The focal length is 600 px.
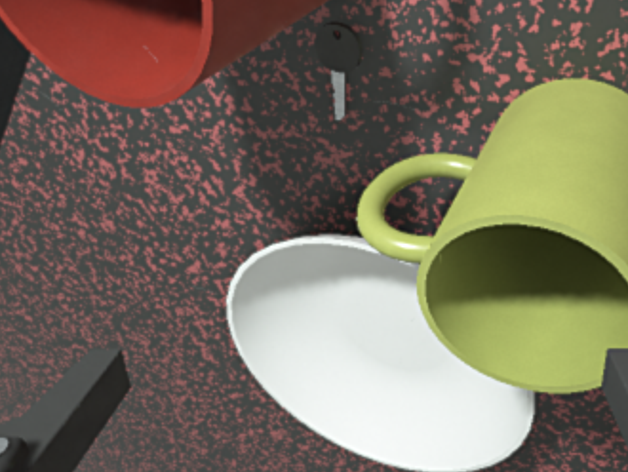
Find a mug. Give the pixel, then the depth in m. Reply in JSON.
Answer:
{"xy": [537, 276], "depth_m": 0.234}

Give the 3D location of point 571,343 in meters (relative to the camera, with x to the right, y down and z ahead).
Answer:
(0.092, 0.038, 0.201)

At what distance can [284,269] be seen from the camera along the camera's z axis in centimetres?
34.5

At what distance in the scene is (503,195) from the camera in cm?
16.8

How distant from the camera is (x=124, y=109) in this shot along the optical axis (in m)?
0.355

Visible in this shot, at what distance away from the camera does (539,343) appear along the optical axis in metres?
0.207

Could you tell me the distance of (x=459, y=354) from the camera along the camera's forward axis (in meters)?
0.202

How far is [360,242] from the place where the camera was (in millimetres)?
276

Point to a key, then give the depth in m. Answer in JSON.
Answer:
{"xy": [339, 58], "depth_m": 0.265}

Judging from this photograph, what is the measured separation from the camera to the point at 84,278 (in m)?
0.490

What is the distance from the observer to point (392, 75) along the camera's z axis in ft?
0.854

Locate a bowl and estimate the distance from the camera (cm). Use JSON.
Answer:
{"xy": [368, 358], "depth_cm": 38.2}

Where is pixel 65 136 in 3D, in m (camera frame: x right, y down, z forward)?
(-0.145, -0.060, 0.394)
